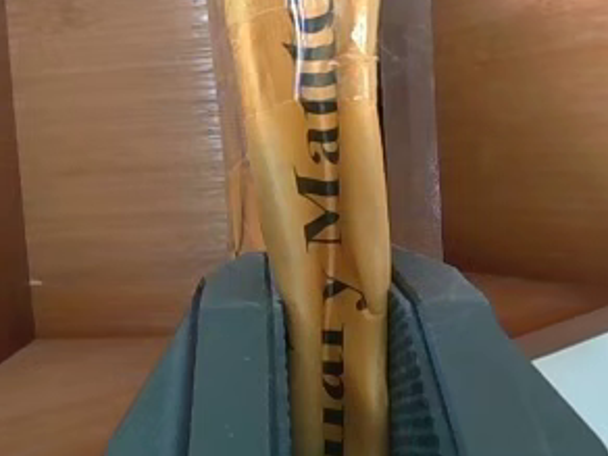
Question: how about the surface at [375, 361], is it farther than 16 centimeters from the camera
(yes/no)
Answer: no

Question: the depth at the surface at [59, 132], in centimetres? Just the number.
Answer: 27.2

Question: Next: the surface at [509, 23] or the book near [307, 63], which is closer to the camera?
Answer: book near [307, 63]

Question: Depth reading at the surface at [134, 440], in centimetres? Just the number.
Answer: 6.8

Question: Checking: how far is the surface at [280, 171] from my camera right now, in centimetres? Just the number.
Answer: 8.1

